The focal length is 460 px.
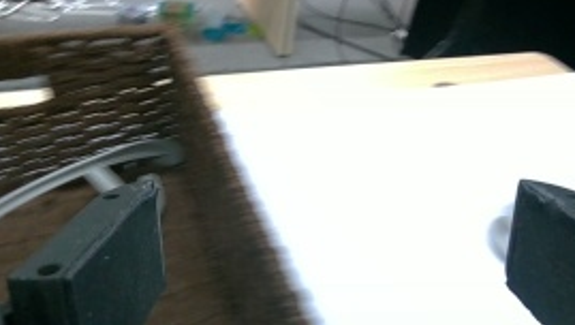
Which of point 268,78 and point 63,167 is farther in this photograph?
point 268,78

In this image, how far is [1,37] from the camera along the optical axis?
291 mm

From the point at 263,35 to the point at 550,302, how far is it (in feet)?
6.796

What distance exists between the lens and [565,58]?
1.261m

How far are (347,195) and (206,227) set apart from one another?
0.129 m

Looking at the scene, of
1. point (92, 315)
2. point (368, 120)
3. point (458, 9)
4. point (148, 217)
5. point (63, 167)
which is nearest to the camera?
point (92, 315)

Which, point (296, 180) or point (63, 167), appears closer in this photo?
point (63, 167)

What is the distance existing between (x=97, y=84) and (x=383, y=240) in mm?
243

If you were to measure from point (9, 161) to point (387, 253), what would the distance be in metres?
0.287

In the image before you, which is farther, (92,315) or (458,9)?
(458,9)

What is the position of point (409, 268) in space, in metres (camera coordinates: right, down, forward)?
(0.092, 0.080, 0.344)

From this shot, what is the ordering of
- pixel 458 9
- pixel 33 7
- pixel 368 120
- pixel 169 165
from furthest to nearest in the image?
pixel 33 7
pixel 458 9
pixel 368 120
pixel 169 165

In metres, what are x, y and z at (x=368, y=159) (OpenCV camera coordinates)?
(0.077, -0.003, 0.438)

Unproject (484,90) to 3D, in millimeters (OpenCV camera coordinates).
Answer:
(249, -91, 581)

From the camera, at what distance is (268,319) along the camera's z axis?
206 mm

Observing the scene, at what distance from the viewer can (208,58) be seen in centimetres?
187.0

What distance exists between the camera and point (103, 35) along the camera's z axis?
314mm

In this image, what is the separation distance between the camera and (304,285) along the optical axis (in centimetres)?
31.8

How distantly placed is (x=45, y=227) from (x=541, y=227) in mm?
324

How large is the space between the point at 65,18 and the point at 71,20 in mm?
38

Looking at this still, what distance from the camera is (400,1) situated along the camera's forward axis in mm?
2010

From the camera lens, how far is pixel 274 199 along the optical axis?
37.8 cm

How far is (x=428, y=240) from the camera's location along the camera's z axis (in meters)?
0.369
